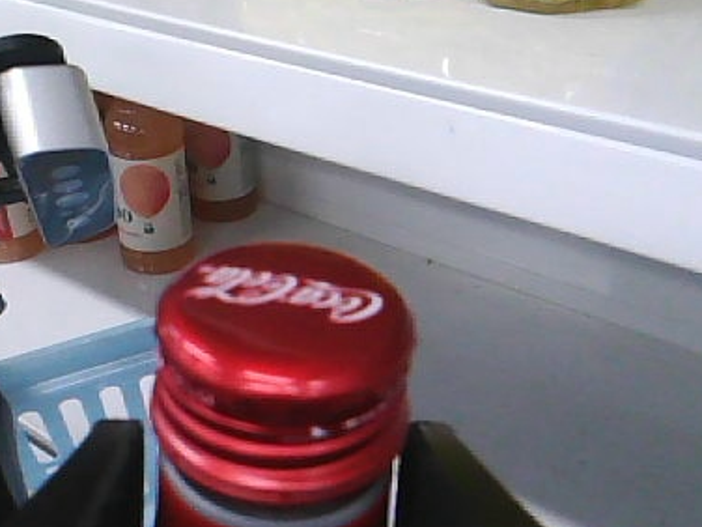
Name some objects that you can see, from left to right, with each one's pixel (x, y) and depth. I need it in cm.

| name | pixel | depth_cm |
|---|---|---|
| orange juice bottle | [148, 170] | 73.5 |
| orange juice bottle | [221, 163] | 82.1 |

